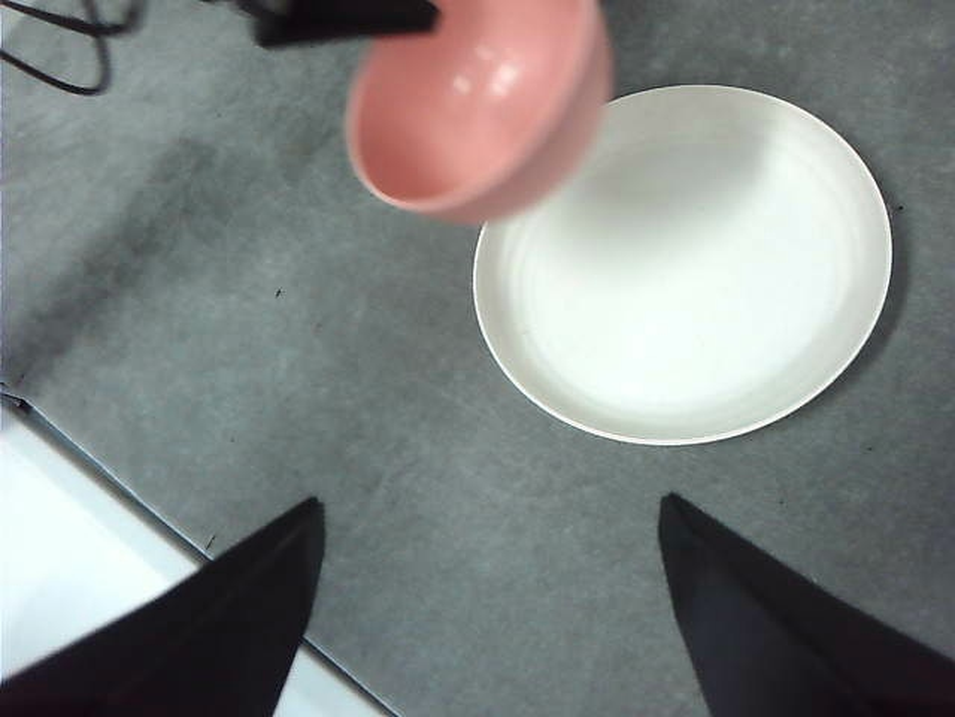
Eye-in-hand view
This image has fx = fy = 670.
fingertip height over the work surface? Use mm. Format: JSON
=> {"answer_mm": 211}
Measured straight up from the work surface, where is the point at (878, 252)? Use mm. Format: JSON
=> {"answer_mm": 21}
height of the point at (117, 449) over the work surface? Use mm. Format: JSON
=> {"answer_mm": 0}
